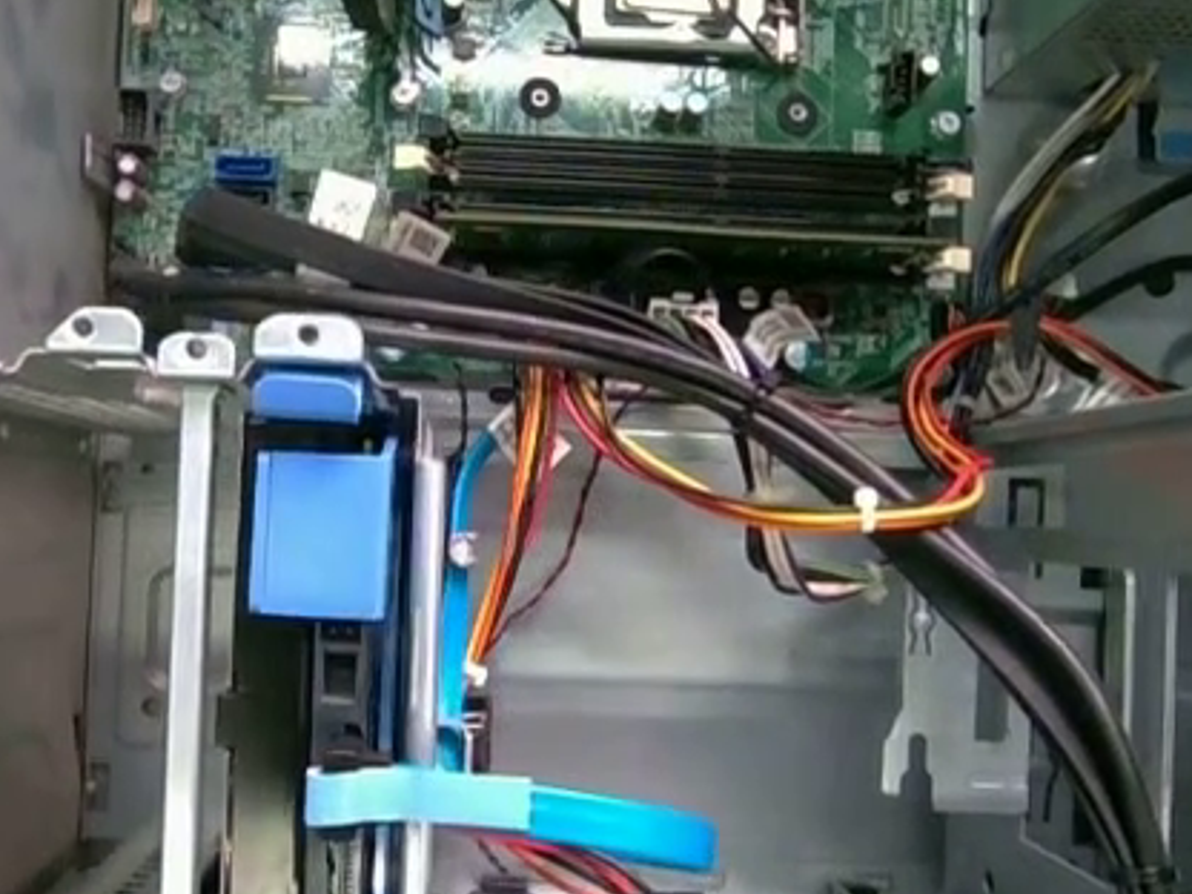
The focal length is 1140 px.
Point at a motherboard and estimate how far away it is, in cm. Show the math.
Pixel: (634, 41)
Endpoints: (125, 34), (967, 75)
Apparent span = sqrt((967 - 125)^2 + (75 - 34)^2) = 843 px
Physical span ≈ 24.5 cm
Distance from the camera = focal length * physical span / apparent span = 1140 * 24.5 / 843 = 33.1 cm
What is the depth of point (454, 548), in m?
0.260
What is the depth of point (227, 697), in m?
0.184
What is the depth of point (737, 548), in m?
0.342
